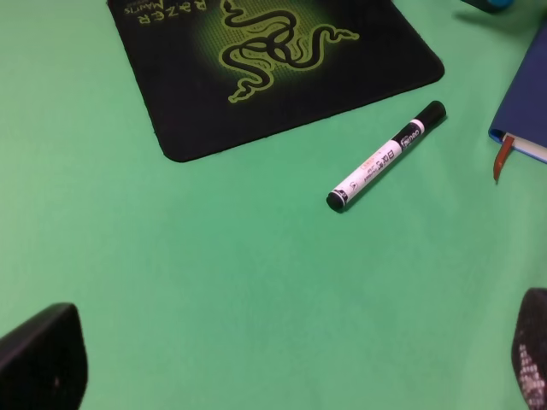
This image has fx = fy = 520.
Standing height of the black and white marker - 0.6 in
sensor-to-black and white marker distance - 18.1 in
